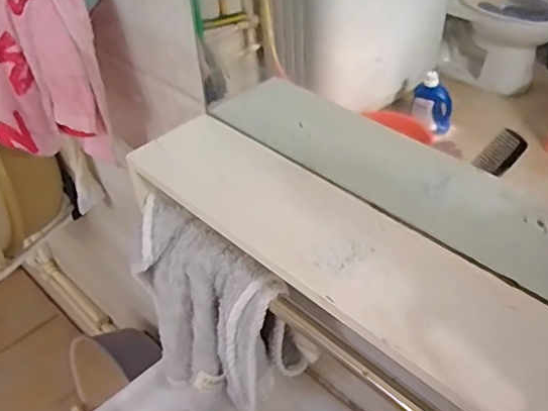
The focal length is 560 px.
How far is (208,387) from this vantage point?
1.827ft

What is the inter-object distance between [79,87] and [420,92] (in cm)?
205.3

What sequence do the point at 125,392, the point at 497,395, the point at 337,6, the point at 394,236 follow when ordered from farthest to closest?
1. the point at 337,6
2. the point at 125,392
3. the point at 394,236
4. the point at 497,395

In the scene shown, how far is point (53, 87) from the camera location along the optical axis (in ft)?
1.941

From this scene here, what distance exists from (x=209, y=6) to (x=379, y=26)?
2.791ft

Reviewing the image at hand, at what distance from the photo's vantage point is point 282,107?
47.5cm

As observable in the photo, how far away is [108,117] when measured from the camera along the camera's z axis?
629mm

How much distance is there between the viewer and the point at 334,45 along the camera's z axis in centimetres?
227.2

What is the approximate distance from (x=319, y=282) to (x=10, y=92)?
439 millimetres

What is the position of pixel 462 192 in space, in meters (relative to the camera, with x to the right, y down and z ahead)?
(0.150, -0.010, 0.454)

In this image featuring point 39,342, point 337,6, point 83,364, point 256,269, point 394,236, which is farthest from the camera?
point 337,6

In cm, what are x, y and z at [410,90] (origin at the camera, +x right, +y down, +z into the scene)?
(61.2, -51.4, 257.3)

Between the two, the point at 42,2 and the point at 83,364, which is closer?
the point at 42,2

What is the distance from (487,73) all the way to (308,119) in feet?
8.385

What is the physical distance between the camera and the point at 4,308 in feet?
6.330

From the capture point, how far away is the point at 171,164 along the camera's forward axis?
51.3cm

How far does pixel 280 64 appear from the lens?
2.305 metres

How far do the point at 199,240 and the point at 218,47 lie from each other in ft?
7.981

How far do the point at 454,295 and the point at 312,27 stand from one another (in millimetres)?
2010

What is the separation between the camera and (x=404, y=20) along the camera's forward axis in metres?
2.311

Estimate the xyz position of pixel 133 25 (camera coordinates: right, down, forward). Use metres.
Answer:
(-0.144, -0.183, 0.583)

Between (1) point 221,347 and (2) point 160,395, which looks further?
(2) point 160,395
